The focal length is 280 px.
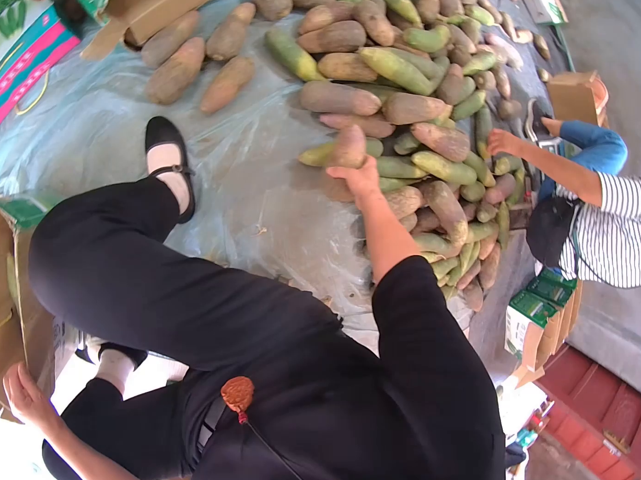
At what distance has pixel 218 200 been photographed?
0.602 m

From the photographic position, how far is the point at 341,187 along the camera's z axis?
56.2 centimetres

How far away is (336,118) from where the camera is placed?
2.002 feet

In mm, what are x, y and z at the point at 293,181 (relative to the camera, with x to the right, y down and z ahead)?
(-62, -135, 638)

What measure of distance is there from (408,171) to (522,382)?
80.48 inches

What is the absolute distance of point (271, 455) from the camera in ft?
0.564

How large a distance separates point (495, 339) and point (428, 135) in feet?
3.674

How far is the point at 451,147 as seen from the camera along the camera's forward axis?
589mm

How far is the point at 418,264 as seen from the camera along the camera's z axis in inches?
14.12

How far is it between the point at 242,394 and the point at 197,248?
441 millimetres

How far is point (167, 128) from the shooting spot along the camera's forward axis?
50.5 cm

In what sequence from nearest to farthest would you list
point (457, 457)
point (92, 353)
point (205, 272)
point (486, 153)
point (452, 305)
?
point (457, 457)
point (205, 272)
point (92, 353)
point (486, 153)
point (452, 305)

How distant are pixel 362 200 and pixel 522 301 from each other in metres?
1.120

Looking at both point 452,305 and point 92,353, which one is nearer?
point 92,353

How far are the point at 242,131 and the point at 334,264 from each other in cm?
40.5

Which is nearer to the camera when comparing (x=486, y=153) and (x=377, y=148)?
(x=377, y=148)

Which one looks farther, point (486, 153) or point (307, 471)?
point (486, 153)

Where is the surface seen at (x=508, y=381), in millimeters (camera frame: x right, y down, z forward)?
(1428, 1023, 1553)

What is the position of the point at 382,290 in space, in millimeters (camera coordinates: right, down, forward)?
(80, 64, 354)

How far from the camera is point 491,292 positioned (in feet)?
3.313

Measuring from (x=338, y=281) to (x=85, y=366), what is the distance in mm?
744

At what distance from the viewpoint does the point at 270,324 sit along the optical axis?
32.1cm

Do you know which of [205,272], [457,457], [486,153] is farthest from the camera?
[486,153]
